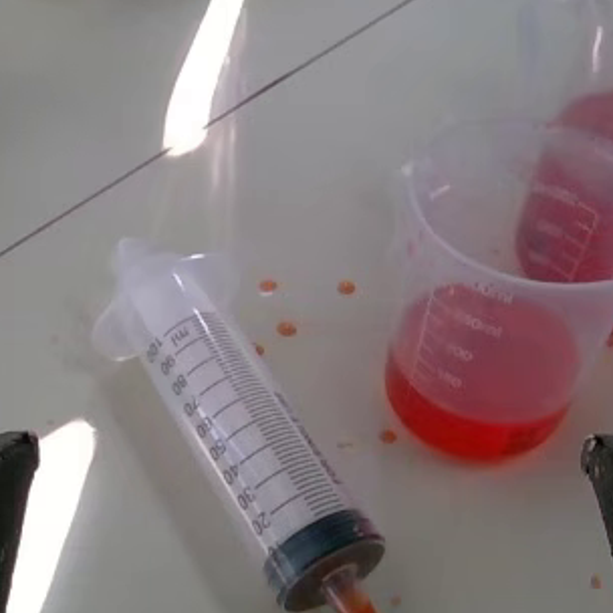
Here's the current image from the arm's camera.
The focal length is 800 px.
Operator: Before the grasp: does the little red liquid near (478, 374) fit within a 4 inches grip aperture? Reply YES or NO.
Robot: YES
